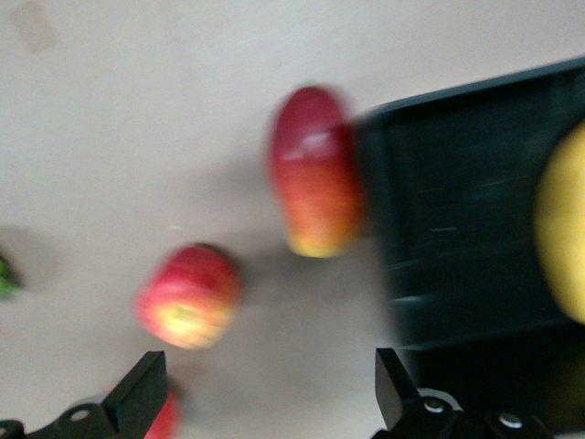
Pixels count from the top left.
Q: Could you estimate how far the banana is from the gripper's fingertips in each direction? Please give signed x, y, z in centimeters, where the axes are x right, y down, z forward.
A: (21.7, -5.9, 10.5)
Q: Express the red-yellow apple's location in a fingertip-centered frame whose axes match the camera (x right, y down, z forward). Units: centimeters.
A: (-6.3, -1.4, 7.8)
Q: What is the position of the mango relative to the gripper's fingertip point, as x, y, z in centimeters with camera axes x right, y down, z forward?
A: (2.3, -9.2, 5.1)
